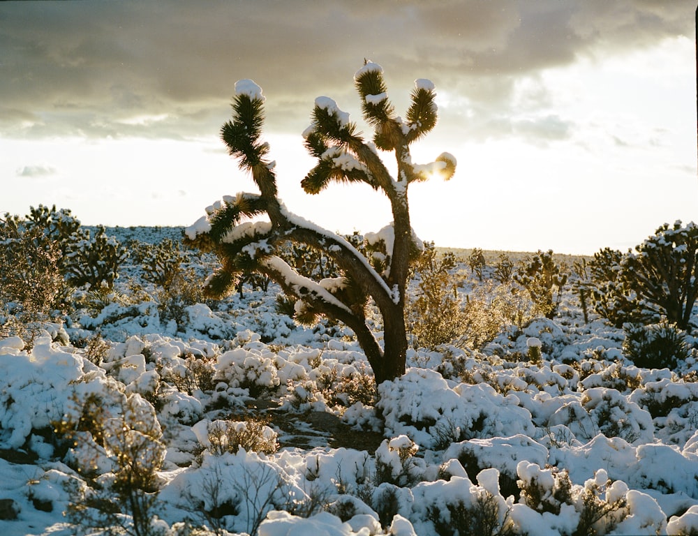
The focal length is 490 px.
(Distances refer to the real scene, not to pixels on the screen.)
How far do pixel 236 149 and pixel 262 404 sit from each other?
4393mm

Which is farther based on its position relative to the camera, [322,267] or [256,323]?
[322,267]

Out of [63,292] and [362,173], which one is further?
[63,292]

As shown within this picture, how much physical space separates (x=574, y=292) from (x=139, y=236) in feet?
180

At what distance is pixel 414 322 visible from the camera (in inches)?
529

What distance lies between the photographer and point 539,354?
13133 millimetres

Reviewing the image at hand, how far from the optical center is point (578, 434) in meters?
7.12

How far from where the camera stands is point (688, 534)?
3.31 meters

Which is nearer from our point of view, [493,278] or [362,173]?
[362,173]

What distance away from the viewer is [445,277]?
49.0 feet

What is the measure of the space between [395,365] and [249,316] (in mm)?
11342

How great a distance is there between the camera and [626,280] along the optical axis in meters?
17.6

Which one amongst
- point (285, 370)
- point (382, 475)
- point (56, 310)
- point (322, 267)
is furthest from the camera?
point (322, 267)

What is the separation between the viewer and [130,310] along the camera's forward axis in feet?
49.3

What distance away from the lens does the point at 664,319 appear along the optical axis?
16.1m

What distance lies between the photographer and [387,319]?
28.4 ft

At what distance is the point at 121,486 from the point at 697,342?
1614cm

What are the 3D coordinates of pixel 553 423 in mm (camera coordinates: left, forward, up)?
(-3174, 7586, -2406)

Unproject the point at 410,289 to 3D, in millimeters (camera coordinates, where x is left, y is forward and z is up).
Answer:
(-3927, 31125, -1398)

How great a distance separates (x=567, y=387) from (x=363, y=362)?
13.9ft

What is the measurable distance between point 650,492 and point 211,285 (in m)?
6.62

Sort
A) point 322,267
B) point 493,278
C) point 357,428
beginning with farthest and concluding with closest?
point 493,278, point 322,267, point 357,428

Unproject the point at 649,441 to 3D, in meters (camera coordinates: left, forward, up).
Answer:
(-4.15, 6.75, -2.39)
